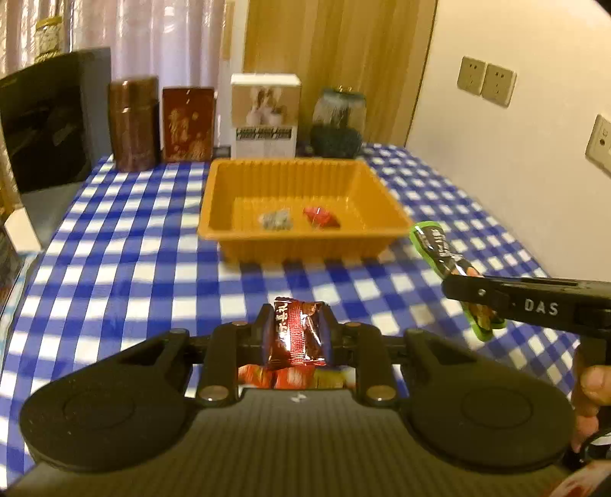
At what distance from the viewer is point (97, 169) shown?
51.2cm

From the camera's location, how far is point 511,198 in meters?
0.496

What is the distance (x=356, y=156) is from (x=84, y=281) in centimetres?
63.5

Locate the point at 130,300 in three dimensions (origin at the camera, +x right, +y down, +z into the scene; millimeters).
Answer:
(-196, 69, 285)

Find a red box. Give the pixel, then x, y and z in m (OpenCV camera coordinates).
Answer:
(187,124), at (-0.224, -0.236, 0.514)

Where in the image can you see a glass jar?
[338,124]

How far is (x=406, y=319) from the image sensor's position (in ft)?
1.043

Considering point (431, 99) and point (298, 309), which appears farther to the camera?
point (431, 99)

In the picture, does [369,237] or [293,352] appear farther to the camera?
[369,237]

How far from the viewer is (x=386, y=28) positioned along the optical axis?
1.849ft

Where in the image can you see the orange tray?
[237,226]

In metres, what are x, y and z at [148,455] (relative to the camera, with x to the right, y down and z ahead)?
(-0.028, 0.040, 0.037)

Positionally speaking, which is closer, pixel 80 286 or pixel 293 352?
pixel 293 352

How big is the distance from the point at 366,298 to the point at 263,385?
0.171 m

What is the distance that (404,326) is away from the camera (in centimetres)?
30.9

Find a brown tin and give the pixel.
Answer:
(133,122)

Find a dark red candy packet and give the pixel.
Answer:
(294,332)

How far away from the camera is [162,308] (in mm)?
288

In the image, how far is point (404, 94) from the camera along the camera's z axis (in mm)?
708

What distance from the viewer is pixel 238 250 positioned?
0.344 meters

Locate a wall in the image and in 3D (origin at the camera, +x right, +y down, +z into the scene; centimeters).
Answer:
(515, 161), at (47.3, -17.4, 46.9)

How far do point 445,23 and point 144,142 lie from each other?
0.824 m

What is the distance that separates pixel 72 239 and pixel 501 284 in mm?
515
